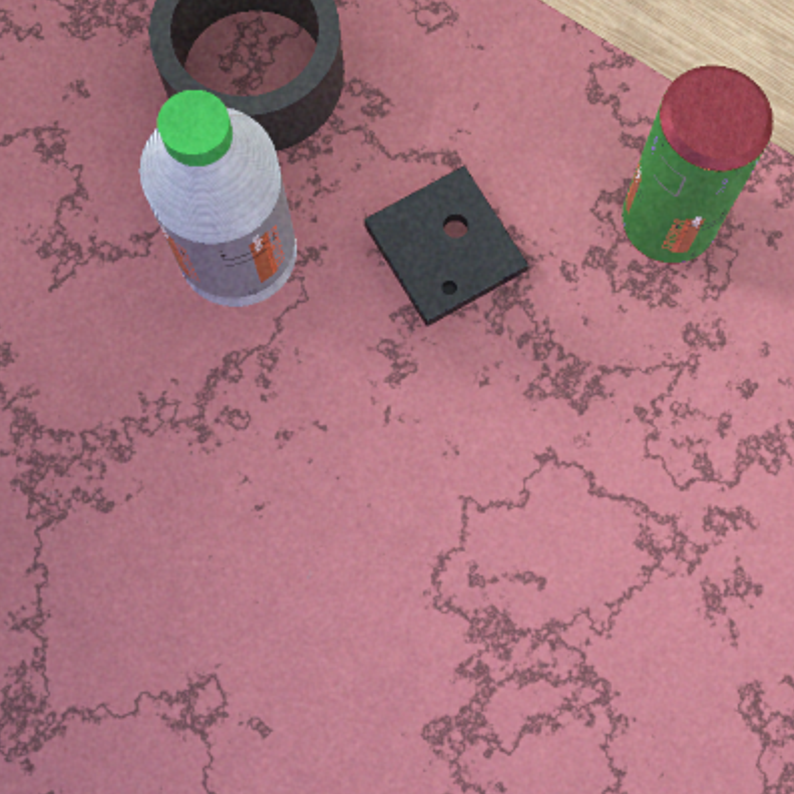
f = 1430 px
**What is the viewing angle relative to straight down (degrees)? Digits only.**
14

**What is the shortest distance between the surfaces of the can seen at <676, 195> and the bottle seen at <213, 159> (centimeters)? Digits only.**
17.5

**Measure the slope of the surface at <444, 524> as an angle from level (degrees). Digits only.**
0

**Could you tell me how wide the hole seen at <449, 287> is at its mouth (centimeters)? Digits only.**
0.8

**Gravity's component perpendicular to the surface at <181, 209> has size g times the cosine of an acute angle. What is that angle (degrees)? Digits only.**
60

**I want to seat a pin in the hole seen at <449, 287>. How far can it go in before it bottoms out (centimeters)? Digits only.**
0.8

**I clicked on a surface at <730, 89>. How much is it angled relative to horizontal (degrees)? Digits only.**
0

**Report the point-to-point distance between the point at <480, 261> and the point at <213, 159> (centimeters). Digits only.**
18.3

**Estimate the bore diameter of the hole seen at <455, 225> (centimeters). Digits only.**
1.4

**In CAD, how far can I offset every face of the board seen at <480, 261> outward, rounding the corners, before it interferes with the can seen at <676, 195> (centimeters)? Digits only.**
5.7

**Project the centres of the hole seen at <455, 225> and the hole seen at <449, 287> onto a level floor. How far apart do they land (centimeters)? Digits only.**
3.5

